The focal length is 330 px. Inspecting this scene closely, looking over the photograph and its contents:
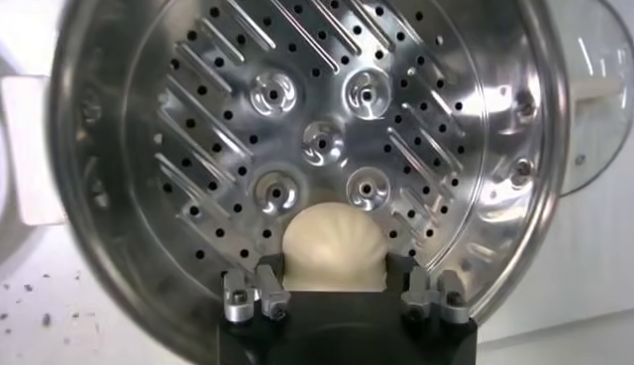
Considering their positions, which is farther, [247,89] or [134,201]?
[247,89]

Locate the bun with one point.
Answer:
(332, 248)

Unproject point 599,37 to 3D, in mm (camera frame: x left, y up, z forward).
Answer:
(-391, 205, 451)

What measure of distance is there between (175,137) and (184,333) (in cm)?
12.5

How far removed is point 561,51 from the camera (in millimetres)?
198

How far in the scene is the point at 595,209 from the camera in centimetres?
47.6

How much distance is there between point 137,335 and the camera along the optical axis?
371 mm

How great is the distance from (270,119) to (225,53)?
5.4 centimetres

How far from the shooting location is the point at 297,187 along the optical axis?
0.241 metres

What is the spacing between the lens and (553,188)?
20.9 centimetres

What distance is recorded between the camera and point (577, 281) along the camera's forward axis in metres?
0.484

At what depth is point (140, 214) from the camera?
20.2cm

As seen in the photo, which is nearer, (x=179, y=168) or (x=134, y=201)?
(x=134, y=201)

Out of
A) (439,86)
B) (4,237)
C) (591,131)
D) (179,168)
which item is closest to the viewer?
(179,168)

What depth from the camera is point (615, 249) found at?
0.491 m

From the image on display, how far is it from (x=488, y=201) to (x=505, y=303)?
309 mm

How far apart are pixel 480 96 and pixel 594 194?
0.373m

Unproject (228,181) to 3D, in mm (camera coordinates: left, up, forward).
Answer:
(66, 2, 231)
